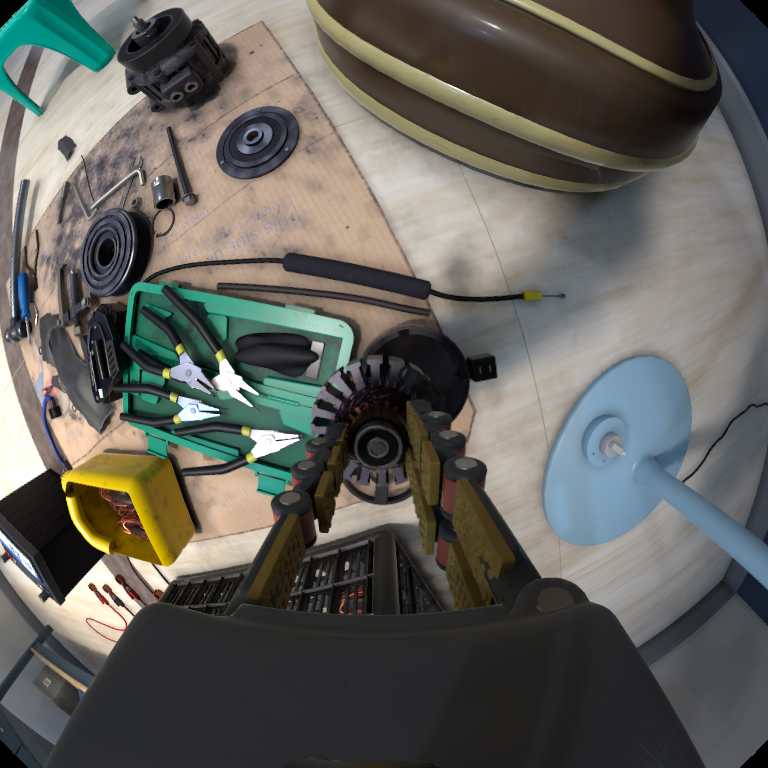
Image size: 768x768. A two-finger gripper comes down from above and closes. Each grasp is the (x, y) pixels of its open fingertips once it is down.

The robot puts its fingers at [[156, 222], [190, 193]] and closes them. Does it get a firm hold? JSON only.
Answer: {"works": false, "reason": "slips"}

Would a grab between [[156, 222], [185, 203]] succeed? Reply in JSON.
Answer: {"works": false, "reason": "slips"}

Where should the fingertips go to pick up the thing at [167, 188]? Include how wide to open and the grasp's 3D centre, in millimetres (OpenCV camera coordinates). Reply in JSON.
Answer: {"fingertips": [[148, 202], [191, 184]], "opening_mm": 72, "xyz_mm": [-272, -240, 282]}

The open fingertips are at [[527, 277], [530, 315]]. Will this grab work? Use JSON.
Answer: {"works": true}

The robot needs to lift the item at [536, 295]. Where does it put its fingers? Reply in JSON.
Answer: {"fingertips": [[524, 281], [524, 310]]}

